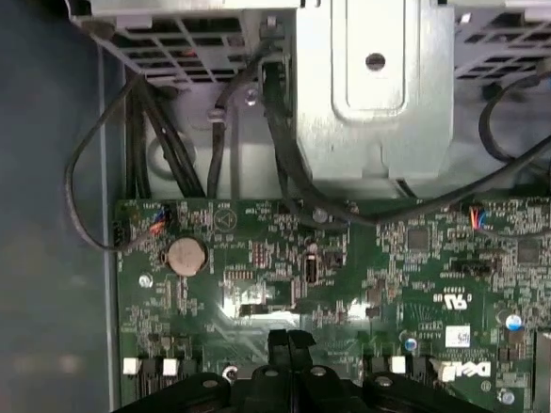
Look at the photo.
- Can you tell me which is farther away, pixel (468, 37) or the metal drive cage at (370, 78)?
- Pixel (468, 37)
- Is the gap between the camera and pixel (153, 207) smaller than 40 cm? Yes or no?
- Yes
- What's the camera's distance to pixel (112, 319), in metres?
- 0.200 m
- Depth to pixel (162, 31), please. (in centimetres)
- 13.2 cm
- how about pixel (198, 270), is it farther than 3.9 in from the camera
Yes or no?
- Yes
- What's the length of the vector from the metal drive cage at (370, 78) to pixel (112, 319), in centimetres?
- 17.6 cm
